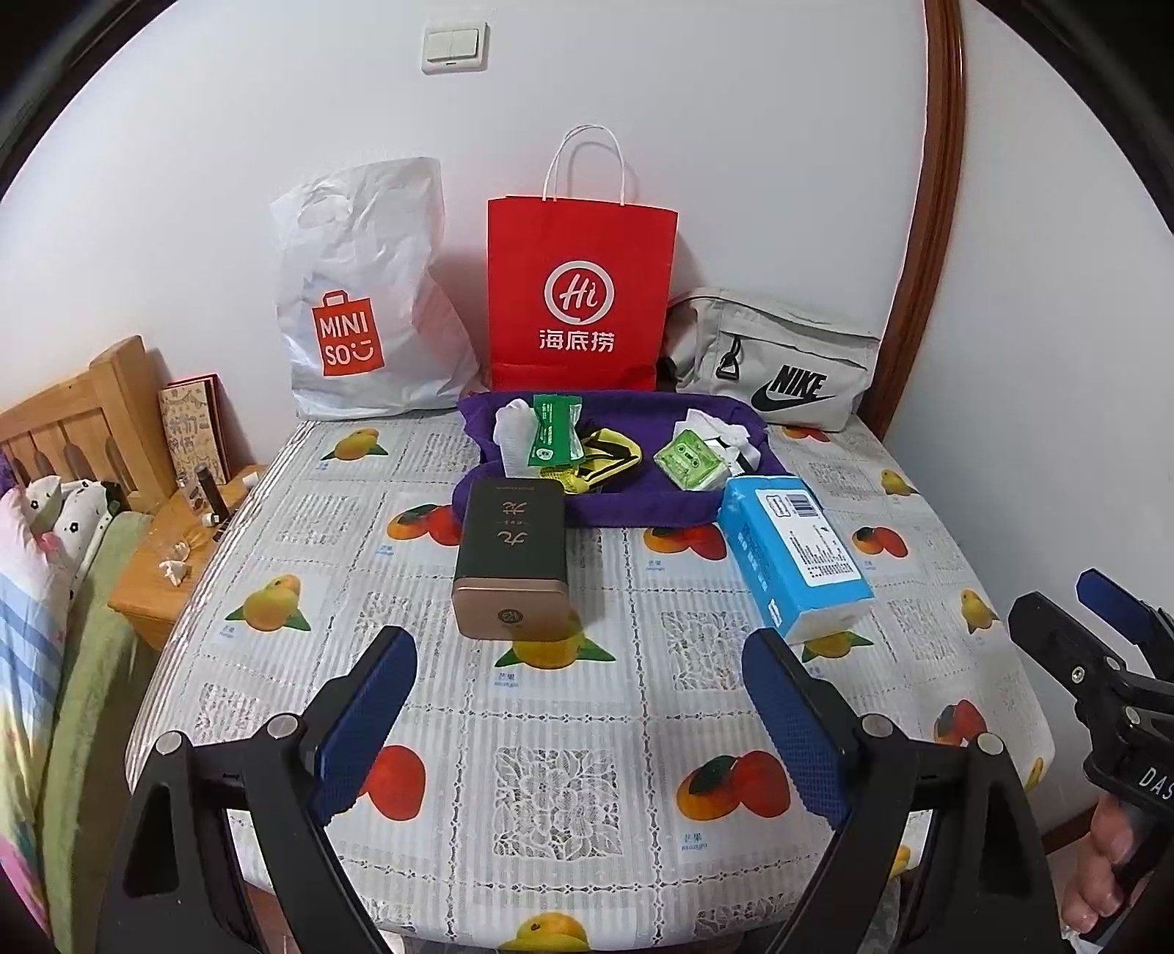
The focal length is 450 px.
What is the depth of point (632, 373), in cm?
58.7
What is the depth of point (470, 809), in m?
0.231
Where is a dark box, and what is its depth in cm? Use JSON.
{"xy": [510, 558], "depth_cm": 31.2}
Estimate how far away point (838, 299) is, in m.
0.641
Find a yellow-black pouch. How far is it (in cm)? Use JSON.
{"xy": [605, 463], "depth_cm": 45.4}
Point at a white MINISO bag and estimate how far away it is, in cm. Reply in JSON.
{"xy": [359, 309], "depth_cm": 41.8}
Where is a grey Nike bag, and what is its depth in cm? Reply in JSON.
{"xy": [778, 360], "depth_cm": 56.0}
